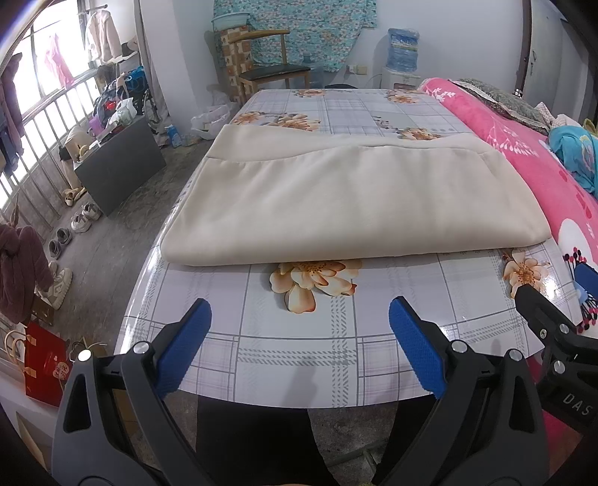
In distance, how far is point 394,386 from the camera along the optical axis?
0.475 feet

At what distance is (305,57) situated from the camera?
4.795ft

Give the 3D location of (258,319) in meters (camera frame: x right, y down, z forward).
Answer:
(-0.037, 0.072, 0.192)

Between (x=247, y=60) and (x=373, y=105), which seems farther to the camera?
(x=247, y=60)

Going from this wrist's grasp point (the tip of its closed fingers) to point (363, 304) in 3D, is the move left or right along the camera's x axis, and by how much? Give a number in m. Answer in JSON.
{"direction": "right", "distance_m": 0.055}

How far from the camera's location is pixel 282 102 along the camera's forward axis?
52.8 cm

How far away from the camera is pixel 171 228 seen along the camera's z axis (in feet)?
0.759

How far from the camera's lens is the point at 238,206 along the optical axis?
251 mm

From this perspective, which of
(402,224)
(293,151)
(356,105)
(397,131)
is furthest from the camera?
(356,105)

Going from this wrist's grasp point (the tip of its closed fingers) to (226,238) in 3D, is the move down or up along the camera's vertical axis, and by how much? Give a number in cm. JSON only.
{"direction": "up", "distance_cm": 3.4}

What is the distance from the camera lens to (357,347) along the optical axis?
0.556 feet

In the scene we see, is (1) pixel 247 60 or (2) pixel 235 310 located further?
(1) pixel 247 60

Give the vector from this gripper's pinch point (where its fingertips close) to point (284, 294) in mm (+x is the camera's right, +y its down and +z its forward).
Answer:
(-15, 16, 75)

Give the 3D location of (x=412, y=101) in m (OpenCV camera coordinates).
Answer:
(0.321, -0.396, 0.521)

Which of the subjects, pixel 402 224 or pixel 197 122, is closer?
pixel 402 224

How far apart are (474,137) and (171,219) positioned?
512mm

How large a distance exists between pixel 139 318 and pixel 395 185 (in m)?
0.304

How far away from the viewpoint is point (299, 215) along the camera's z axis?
0.705 ft

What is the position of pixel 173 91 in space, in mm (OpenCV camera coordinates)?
(-936, -1082, 1240)

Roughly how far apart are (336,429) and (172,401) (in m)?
0.527

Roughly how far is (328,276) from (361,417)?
0.557 meters

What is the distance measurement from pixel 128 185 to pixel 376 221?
149.2cm

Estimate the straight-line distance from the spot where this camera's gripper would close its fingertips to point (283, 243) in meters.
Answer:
0.082

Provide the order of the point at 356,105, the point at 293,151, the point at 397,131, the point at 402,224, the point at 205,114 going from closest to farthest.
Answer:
the point at 402,224, the point at 293,151, the point at 397,131, the point at 356,105, the point at 205,114

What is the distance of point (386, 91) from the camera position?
0.587 meters

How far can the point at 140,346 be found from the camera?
2.52 inches

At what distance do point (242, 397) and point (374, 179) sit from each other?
0.237 meters
